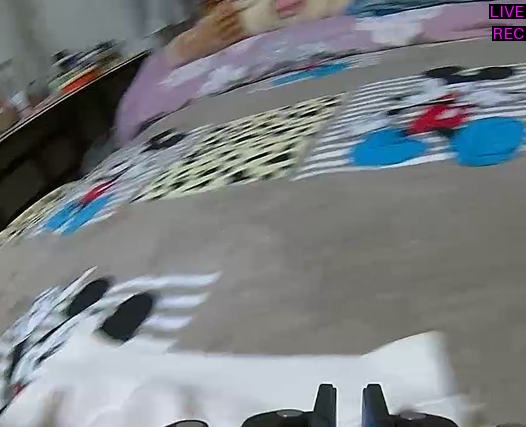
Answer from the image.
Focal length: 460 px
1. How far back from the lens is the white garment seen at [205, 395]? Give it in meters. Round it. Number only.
0.24
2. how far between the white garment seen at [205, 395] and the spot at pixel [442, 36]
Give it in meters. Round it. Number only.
0.86
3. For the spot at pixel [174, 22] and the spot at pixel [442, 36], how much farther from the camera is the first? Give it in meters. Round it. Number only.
0.74
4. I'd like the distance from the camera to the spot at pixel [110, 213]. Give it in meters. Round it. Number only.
0.66
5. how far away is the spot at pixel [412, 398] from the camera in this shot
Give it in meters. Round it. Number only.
0.19
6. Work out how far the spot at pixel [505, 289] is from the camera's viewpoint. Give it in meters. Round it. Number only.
0.22
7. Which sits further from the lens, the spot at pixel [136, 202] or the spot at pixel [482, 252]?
spot at pixel [136, 202]
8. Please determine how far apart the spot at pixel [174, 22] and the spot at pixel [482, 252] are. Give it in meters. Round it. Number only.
1.60
